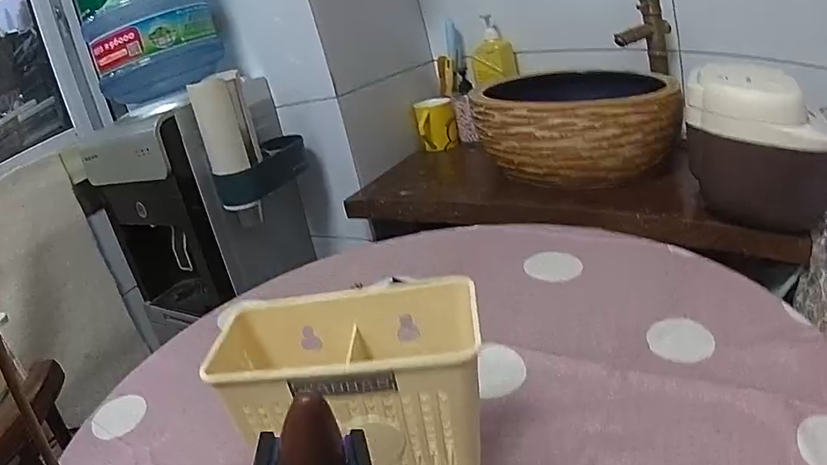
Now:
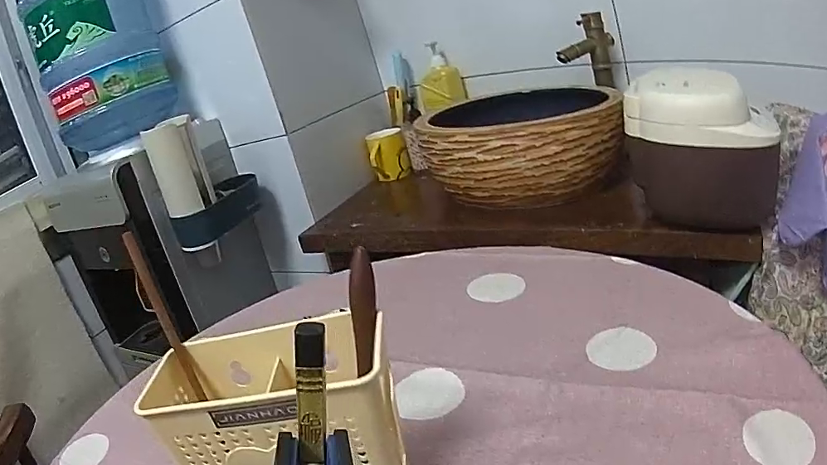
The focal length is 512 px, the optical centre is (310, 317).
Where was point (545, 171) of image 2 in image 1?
[602, 153]
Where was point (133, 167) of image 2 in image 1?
[178, 121]
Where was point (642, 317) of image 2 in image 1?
[700, 310]
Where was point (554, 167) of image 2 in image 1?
[612, 149]
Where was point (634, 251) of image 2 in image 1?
[688, 242]
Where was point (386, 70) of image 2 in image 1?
[436, 39]
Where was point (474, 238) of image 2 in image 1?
[527, 215]
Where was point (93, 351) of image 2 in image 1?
[123, 308]
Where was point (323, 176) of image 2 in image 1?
[371, 142]
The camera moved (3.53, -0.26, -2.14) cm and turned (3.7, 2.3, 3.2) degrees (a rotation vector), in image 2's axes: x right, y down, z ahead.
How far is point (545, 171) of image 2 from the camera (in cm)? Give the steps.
In image 1: (602, 153)
Lens distortion: too large to triangulate
Depth: about 66.8 cm
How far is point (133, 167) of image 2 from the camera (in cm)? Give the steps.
In image 1: (178, 121)
Lens distortion: too large to triangulate
Depth: about 83.4 cm
